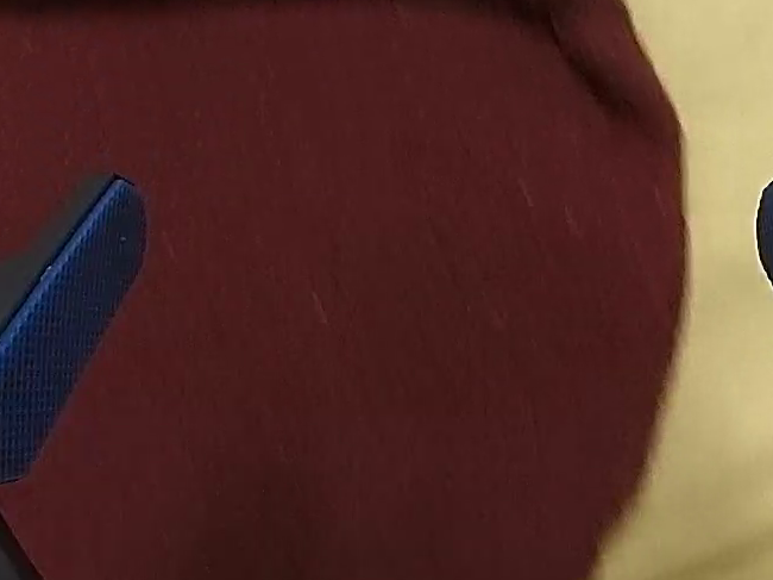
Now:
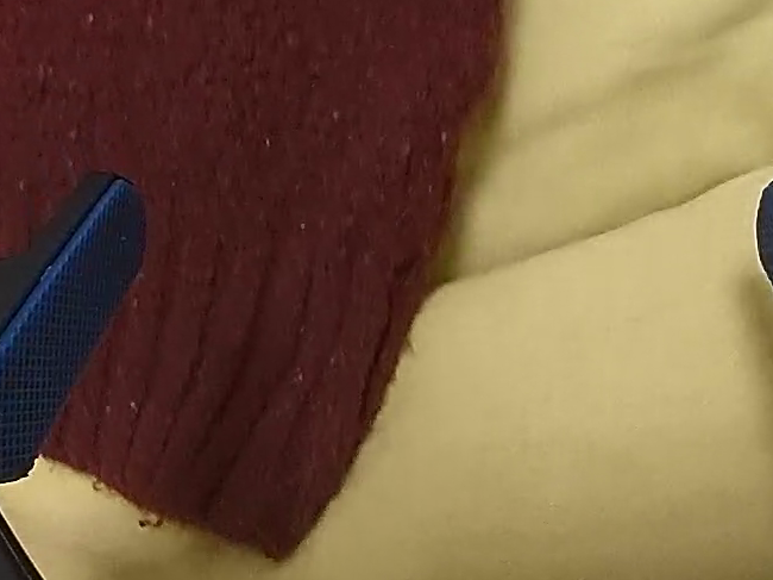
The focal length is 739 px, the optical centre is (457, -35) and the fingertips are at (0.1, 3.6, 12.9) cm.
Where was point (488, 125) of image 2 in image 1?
[626, 521]
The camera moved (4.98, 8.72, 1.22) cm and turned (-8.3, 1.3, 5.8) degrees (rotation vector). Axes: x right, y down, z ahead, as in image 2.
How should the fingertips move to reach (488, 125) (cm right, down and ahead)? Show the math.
Match in image 1: (626, 521)
Lens distortion: too large to triangulate
Depth ≈ 16.5 cm
Right of the camera = (x - centre x) × depth / focal length = (488 - 457) × 16.5 / 739 = 0.7 cm
Down from the camera = (y - centre y) × depth / focal length = (125 - (-35)) × 16.5 / 739 = 3.6 cm
From the fingertips = (right, down, depth) - fingertips = (0.7, 3.6, 16.5) - (0.1, 3.6, 12.9) = (0.6, 0.0, 3.6) cm
If I closed now, would that point be between the fingertips? no
